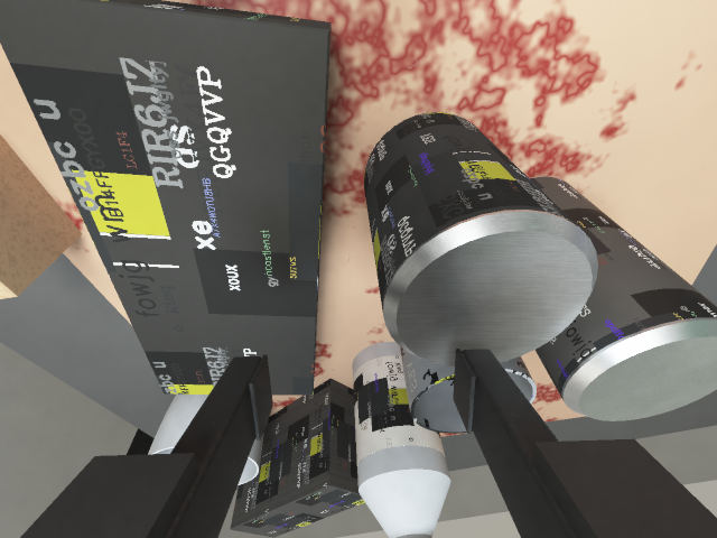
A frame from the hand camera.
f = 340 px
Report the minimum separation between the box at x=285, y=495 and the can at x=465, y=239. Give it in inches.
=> 7 inches
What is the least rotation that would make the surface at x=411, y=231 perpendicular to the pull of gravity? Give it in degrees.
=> 90 deg
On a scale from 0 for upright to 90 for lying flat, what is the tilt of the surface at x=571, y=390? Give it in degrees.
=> 44 deg
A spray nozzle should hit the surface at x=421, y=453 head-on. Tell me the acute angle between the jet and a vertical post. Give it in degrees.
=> 90 deg
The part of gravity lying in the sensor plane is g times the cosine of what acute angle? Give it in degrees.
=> 50 deg
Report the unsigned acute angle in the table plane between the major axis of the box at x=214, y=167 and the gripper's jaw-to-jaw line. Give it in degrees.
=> 82 deg
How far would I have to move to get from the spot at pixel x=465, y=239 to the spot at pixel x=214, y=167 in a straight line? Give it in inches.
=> 5 inches
